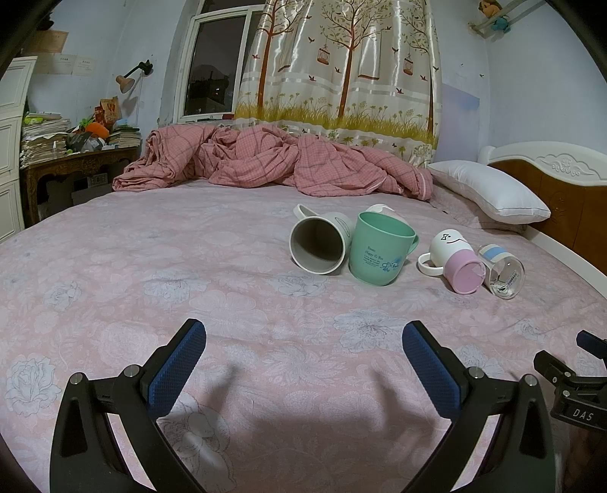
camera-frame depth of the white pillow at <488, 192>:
0.648m
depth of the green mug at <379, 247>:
0.294m
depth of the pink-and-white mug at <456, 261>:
0.295m
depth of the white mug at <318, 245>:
0.387m
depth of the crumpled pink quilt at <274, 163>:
0.912m
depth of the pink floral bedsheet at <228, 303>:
0.234m
